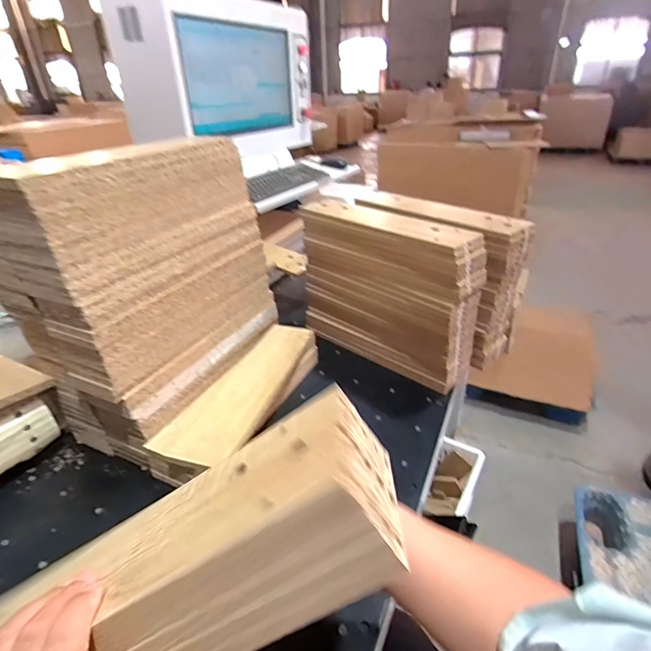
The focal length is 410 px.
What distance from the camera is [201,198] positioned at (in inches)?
25.48

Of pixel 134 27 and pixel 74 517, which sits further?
pixel 134 27

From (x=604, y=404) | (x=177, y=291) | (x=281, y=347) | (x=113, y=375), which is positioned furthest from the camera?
(x=604, y=404)

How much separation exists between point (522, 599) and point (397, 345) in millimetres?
517

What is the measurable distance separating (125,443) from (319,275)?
1.586 feet

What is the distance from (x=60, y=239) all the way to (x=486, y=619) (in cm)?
56.2

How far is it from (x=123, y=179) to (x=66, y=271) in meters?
0.137

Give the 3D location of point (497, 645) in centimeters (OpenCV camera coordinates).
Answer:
(13.8, 25.7, 32.3)

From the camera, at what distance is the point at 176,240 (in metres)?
0.614

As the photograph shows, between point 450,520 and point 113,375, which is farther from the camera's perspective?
point 450,520

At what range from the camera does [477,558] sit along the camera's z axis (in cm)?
37.2

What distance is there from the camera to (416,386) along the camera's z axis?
0.800 metres

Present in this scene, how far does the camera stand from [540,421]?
1.929m

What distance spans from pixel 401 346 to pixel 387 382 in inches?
3.11

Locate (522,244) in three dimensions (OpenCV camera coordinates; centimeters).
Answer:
(34.2, -14.0, 70.4)

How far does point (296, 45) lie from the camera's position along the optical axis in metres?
1.319

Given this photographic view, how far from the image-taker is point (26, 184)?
0.428 metres

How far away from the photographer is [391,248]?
729 mm

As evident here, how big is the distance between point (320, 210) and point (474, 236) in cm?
32.0

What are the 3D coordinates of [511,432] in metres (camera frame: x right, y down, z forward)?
(0.876, 0.502, 1.907)

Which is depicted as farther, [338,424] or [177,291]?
[177,291]

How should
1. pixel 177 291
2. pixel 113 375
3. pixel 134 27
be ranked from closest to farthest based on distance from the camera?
pixel 113 375 → pixel 177 291 → pixel 134 27

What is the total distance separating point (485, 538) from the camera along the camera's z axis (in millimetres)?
1430
